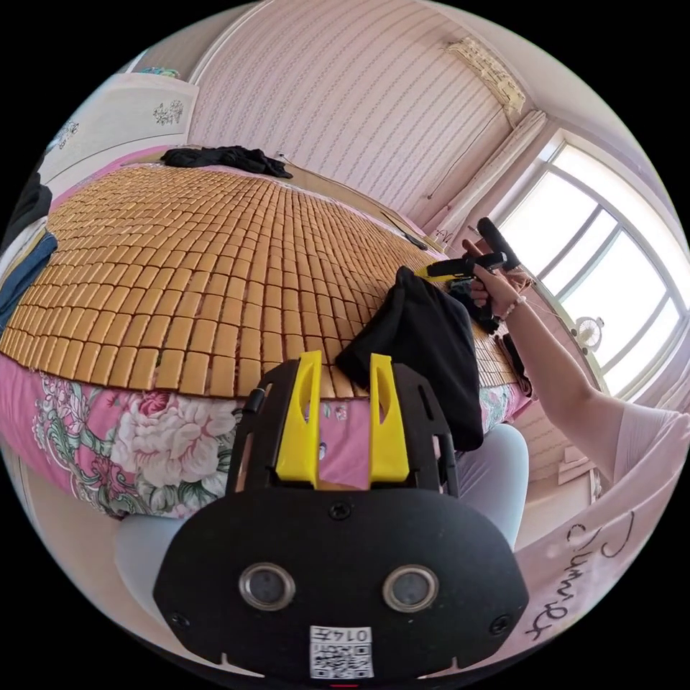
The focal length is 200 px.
For this image, determine the depth of the spot at pixel (281, 249). A rough figure will do. 351 mm
For this image, determine the depth of the spot at pixel (487, 208). A rough figure will do. 1591 mm
For this image, determine the depth of the spot at pixel (281, 309). A rough figure will do. 266 mm
For this image, determine the depth of the spot at pixel (375, 245). A rough figure will do. 661 mm
For this image, determine the depth of the spot at pixel (221, 289). A rough figure will do. 224 mm
For this image, determine the depth of the spot at pixel (248, 344). A rough figure will do. 206 mm
